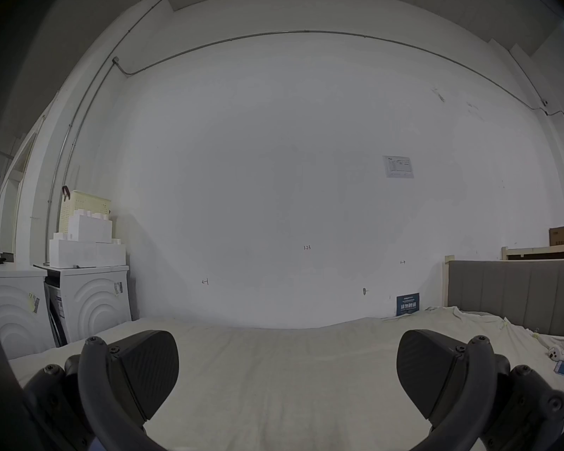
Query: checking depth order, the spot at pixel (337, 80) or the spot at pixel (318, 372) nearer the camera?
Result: The spot at pixel (318, 372)
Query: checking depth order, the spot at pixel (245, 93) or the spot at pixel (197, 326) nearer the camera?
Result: The spot at pixel (197, 326)
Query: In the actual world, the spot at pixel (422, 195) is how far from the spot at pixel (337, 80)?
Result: 111 cm
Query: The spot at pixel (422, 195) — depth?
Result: 114 cm
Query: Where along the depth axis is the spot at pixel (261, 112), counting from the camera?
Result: 130 cm
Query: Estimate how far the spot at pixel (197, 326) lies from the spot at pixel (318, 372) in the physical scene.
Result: 80 cm
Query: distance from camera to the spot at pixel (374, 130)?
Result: 123 cm
